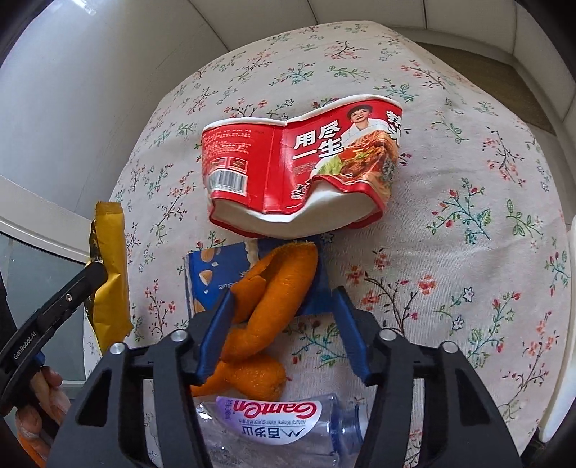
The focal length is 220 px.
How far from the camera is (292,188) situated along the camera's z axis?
11.4 cm

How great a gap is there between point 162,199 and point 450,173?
0.904 ft

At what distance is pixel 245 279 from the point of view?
0.118m

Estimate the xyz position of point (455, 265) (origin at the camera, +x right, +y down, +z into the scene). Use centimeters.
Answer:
(10.2, 1.6, 10.1)

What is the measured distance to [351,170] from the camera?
0.099 m

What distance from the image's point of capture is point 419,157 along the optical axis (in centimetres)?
12.8

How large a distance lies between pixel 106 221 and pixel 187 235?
3.09 inches

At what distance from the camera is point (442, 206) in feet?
0.374

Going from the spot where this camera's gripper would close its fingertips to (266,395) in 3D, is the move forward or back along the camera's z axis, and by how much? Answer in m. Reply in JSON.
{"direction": "back", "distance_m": 0.023}

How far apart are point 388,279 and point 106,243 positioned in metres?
0.194

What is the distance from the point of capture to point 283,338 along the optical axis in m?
0.132

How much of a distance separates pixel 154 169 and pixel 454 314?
1.122ft

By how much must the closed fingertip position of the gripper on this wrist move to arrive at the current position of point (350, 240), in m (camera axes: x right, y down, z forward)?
(0.041, -0.035, 0.004)

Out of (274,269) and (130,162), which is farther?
(130,162)

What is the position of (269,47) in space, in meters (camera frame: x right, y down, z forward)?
(-0.018, -0.276, 0.232)

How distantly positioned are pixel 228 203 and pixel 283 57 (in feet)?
0.795

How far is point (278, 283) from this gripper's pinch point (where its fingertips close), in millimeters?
21

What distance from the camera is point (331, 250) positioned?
13.7 centimetres

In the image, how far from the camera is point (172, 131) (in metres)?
0.253

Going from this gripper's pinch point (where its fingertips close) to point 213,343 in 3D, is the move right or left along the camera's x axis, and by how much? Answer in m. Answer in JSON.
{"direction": "left", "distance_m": 0.029}

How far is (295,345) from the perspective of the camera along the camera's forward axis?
5.03 inches

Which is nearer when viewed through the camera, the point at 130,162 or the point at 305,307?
the point at 305,307

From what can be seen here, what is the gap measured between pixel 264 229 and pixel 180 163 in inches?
7.30

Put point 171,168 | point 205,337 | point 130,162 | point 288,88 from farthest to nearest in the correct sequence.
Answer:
point 130,162 → point 171,168 → point 288,88 → point 205,337

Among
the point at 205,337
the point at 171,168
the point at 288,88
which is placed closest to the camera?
the point at 205,337

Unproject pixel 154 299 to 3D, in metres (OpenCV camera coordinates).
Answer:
(-0.127, 0.060, 0.188)
